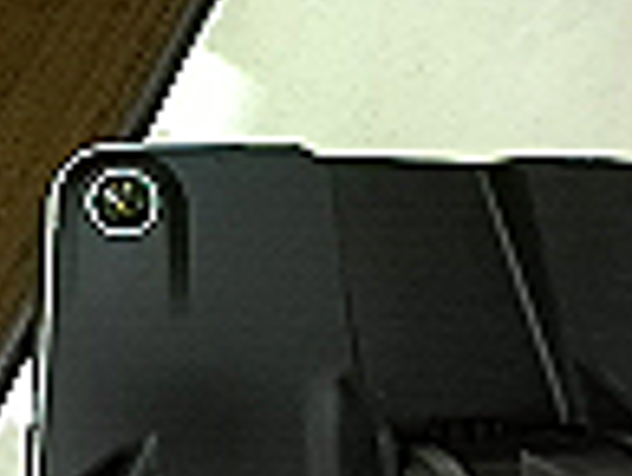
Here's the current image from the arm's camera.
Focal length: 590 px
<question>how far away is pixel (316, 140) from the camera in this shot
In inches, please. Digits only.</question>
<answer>32.0</answer>
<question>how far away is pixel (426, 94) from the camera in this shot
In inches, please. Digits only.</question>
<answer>35.0</answer>
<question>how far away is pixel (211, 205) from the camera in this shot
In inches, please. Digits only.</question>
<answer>17.7</answer>
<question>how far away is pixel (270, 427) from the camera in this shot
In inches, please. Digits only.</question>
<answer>16.1</answer>
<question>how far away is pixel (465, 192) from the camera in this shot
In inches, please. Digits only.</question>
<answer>22.3</answer>
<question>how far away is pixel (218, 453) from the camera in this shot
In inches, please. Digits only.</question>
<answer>15.5</answer>
